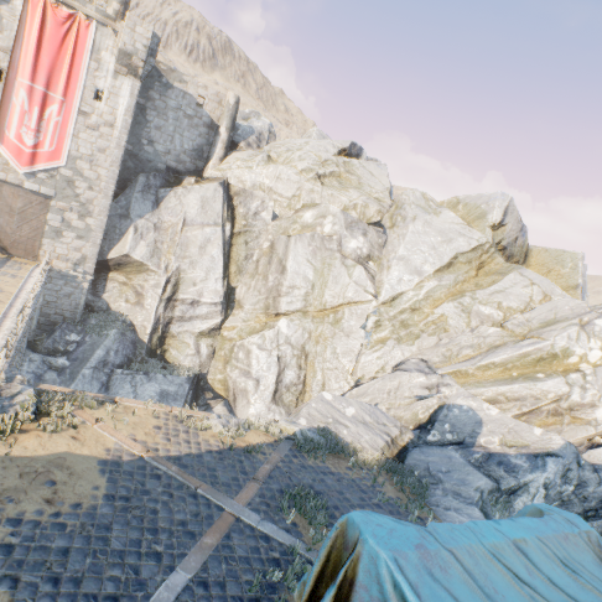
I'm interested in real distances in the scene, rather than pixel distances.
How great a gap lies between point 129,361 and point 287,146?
19.5 meters

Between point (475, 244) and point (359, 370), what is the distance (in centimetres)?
1007

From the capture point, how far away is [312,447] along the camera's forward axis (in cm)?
1098

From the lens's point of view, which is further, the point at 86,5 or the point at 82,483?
the point at 86,5

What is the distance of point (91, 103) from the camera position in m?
22.3

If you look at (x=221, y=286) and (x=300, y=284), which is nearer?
(x=300, y=284)

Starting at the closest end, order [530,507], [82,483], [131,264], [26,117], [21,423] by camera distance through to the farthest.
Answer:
[530,507]
[82,483]
[21,423]
[26,117]
[131,264]

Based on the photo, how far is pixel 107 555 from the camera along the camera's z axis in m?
5.47

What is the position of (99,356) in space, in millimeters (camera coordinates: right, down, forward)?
(-11688, 3199, 22193)

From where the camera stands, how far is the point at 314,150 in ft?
99.8

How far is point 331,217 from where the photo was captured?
83.9 feet

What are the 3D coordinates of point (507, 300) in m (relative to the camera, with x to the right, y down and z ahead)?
(10.64, 0.01, 21.24)

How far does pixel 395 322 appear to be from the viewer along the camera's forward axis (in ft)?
70.2

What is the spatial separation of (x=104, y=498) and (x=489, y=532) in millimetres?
6060

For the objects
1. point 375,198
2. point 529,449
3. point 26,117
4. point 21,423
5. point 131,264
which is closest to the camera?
point 21,423

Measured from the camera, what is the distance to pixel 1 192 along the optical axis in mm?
21373

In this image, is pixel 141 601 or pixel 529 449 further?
pixel 529 449

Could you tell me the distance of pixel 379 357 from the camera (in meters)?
20.2

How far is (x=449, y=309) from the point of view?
21.3m

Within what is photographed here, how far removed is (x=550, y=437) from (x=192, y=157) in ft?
86.9

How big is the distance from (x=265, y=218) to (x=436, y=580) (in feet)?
87.0

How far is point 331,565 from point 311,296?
20143 mm

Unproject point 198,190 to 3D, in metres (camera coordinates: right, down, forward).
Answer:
(-7.06, -7.54, 27.14)
